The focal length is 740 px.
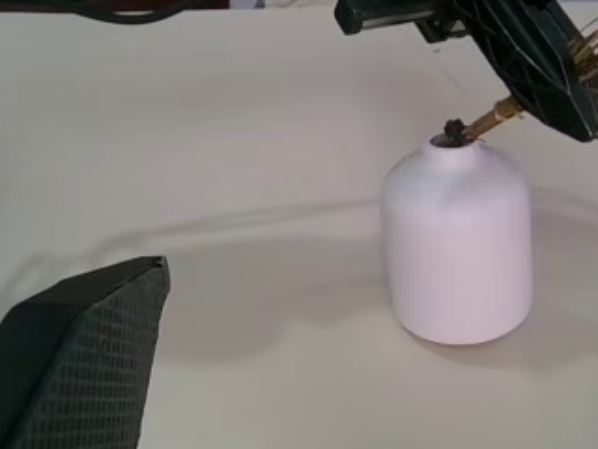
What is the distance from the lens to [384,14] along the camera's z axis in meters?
0.26

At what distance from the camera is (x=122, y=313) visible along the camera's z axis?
0.09 meters

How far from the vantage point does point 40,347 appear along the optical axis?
0.07 metres

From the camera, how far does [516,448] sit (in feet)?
1.07

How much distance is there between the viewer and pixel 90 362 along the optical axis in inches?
2.99

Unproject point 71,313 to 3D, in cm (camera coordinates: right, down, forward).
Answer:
(-2.3, 0.9, 7.7)

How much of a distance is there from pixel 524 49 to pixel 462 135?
8.7cm

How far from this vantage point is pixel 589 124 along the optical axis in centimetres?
24.7

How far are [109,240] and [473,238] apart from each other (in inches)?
8.51

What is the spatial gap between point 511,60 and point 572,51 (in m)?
0.02

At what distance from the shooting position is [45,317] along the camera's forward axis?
3.05 inches

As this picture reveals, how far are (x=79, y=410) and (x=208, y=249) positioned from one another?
0.36 metres

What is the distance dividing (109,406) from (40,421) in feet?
0.05

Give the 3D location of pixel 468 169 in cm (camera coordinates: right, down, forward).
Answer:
(7.6, -2.5, 32.5)

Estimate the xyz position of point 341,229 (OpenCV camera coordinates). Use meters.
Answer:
(0.026, 0.003, 0.453)

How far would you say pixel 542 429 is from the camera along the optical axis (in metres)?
0.34

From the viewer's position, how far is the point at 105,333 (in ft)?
0.26
